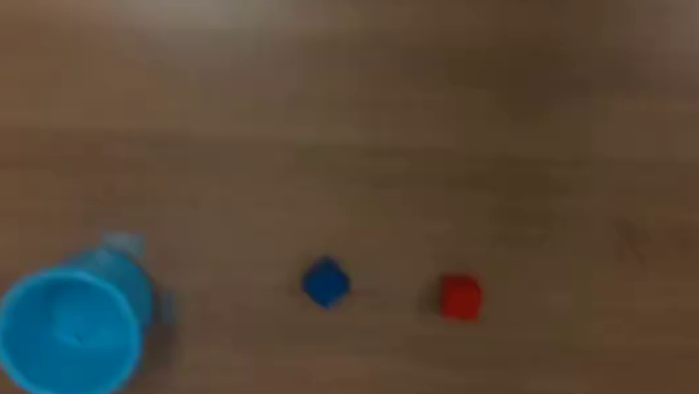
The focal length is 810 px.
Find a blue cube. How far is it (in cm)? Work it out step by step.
Location: (326, 282)
Endpoints: (310, 298), (341, 268)
Span in pixels = sqrt((341 - 310)^2 + (298 - 268)^2) = 43 px
Real span: about 3.1 cm
Distance = focal length * real span / span in pixels = 810 * 3.1 / 43 = 58.4 cm
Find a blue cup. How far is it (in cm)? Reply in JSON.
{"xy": [69, 326], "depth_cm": 62.2}
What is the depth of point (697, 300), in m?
0.610
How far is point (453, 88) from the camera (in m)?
0.585
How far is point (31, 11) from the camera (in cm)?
58.6
